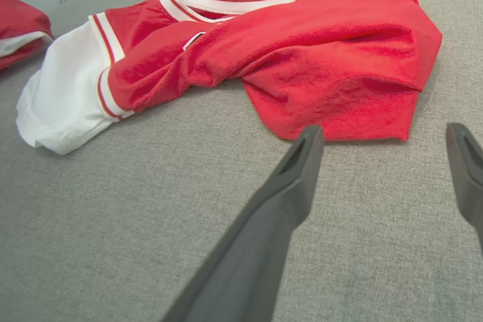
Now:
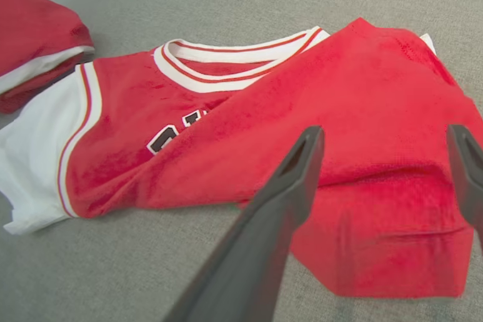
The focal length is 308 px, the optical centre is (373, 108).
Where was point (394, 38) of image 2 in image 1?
moved
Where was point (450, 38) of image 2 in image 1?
hidden
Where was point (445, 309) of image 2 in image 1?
[371, 156]
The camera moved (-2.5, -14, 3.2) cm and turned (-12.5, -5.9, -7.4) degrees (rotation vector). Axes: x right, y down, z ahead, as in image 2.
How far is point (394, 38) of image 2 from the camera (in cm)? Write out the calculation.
In image 1: it moved, so can't triangulate
Estimated depth ≈ 25.4 cm
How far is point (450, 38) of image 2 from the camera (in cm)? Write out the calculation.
In image 1: hidden, so can't triangulate
Estimated depth ≈ 31.4 cm
